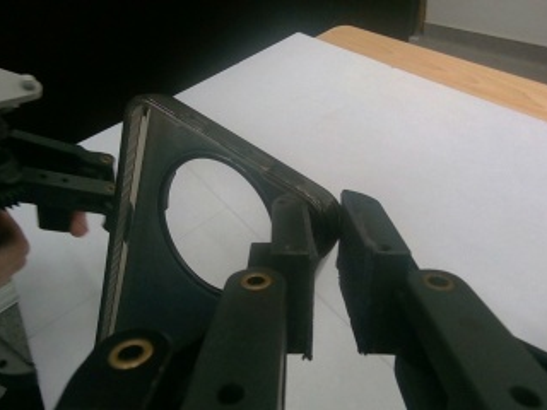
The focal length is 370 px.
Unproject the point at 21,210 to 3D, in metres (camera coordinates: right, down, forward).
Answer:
(-0.284, 0.007, 0.428)

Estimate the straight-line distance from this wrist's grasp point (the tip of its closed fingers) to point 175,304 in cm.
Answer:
7.4

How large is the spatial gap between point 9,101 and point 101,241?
0.772ft

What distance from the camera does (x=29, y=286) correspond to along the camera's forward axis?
1.156 feet

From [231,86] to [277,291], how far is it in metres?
0.504

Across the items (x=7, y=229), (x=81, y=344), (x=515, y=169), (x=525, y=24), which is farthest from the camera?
(x=525, y=24)

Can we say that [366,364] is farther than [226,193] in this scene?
No

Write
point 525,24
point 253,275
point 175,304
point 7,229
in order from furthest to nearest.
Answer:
point 525,24 → point 7,229 → point 175,304 → point 253,275

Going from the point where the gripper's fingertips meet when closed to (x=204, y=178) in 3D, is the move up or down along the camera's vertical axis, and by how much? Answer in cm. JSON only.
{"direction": "up", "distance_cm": 3.5}

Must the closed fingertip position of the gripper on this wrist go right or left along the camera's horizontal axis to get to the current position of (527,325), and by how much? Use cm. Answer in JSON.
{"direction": "right", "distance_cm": 15.8}

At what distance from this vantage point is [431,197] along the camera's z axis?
331 millimetres

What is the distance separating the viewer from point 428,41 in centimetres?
175.3

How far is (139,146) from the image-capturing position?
0.125 m

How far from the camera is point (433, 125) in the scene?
395 mm

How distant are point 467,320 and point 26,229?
1.497ft

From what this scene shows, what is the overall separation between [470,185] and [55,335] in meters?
0.381

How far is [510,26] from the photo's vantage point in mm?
1487

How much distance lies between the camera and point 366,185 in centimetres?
35.6

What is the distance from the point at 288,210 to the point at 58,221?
0.605 feet

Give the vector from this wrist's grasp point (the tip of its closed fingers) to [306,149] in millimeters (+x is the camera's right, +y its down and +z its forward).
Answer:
(24, -68, 297)

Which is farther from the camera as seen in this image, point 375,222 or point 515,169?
point 515,169

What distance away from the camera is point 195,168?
42.3 cm

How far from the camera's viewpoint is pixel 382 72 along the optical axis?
1.587 ft

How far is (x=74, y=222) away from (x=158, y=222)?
0.403 feet

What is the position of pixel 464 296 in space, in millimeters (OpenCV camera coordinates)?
(34, 16, 64)

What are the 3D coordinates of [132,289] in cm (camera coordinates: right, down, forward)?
(-5.8, 3.5, 15.6)

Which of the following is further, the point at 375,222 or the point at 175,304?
the point at 175,304
